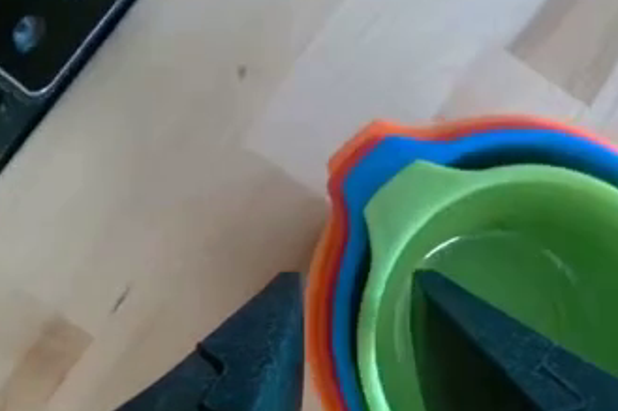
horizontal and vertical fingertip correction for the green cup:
Right by 4.0 centimeters / up by 0.1 centimeters.
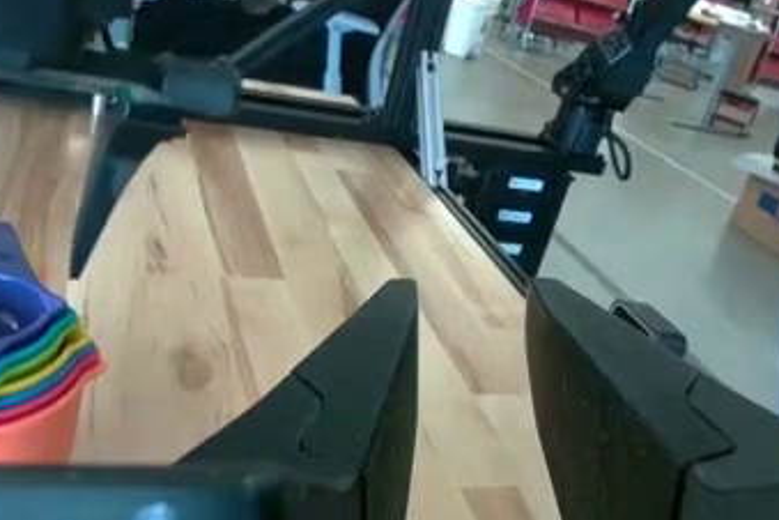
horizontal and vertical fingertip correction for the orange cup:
Left by 14.4 centimeters / down by 11.8 centimeters.
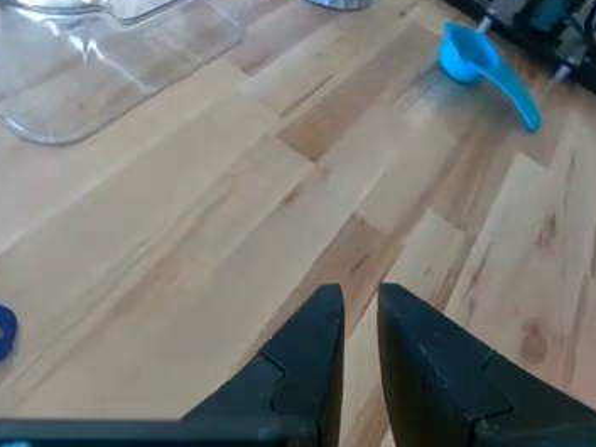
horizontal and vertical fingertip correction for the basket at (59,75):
Left by 19.1 centimeters / up by 1.7 centimeters.
